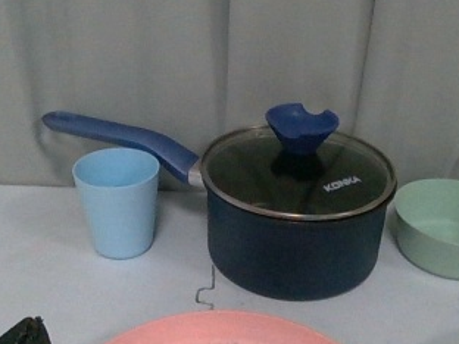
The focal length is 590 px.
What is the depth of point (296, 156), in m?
0.525
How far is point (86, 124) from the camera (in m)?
0.577
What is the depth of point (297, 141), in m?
0.485
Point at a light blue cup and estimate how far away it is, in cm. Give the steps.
Location: (125, 221)
Endpoints: (115, 147), (115, 258)
Apparent size = 258 − 147 = 111 px
Actual size ≈ 10.4 cm
Distance = focal length × actual size ÷ apparent size = 590 × 10.4 ÷ 111 = 55.3 cm
